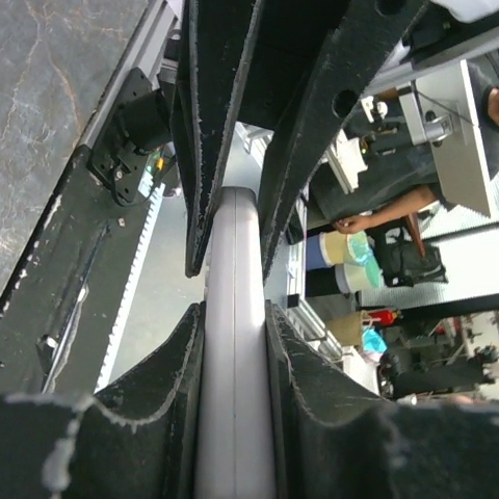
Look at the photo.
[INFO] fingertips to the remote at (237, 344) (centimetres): 4
